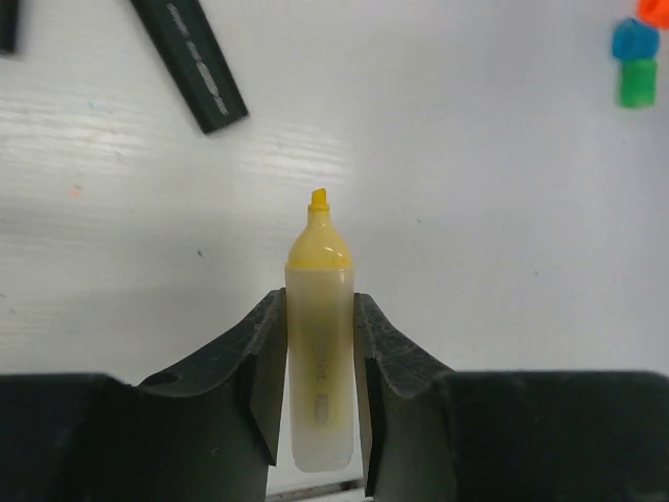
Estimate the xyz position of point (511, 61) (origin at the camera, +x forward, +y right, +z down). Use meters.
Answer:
(0.261, 0.112, -0.126)

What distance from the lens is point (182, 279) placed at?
0.20 metres

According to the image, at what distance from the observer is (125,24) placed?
175 millimetres

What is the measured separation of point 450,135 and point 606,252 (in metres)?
0.18

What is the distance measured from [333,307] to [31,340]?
13.9 centimetres

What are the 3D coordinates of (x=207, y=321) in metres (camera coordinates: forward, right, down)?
(0.206, -0.066, 0.033)

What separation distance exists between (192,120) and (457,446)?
19.3cm

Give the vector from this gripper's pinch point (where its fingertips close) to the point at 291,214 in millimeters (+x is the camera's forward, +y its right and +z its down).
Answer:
(67, -19, -38)

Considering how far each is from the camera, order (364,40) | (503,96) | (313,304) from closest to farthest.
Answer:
(313,304) → (364,40) → (503,96)

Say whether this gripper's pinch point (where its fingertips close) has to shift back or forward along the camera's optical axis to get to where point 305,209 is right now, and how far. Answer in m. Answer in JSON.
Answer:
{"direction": "forward", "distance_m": 0.069}

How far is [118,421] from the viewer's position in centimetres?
3.9

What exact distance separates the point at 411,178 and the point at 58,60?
179mm

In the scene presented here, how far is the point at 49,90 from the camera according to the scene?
16.7 cm

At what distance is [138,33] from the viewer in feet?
0.58

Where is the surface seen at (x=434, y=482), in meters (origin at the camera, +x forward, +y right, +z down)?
(0.042, 0.010, 0.023)

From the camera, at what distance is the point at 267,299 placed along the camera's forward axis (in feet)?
0.44

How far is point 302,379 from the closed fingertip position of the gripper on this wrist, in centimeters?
2.8

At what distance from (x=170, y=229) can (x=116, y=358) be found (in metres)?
0.07

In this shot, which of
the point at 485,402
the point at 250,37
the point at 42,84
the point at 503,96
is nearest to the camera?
the point at 485,402

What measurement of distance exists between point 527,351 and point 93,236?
28.8 cm

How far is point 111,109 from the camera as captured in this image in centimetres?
17.7

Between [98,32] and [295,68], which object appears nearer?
[98,32]

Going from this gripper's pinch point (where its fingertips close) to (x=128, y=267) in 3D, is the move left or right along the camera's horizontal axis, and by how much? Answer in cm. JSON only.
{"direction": "left", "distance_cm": 9.1}

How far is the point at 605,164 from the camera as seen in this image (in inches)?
12.17

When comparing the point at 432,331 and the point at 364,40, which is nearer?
the point at 364,40

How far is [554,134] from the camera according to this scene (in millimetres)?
284

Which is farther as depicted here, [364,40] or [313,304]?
[364,40]
